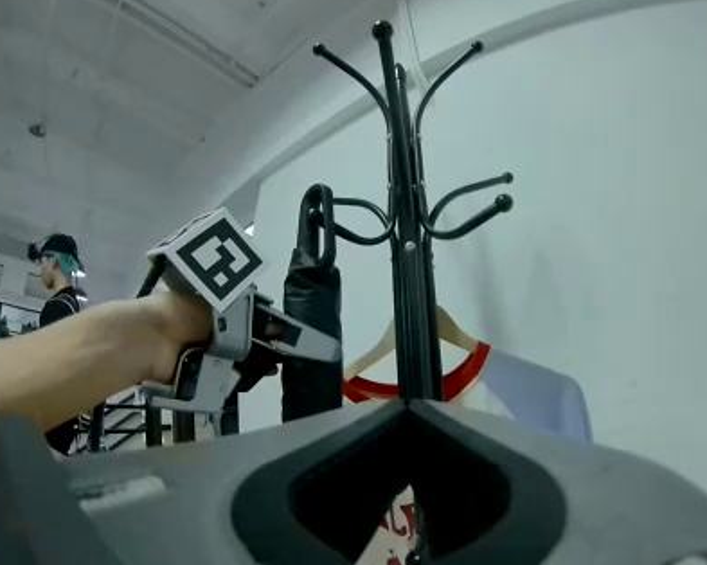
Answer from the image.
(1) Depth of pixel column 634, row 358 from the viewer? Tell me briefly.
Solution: Roughly 0.33 metres.
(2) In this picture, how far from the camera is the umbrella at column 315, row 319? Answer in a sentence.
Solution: The depth is 0.30 metres.
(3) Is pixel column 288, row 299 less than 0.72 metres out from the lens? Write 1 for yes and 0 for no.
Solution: 1
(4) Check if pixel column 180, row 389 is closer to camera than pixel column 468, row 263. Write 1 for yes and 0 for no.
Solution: 1
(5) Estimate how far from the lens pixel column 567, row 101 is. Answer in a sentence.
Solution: The depth is 0.48 metres.
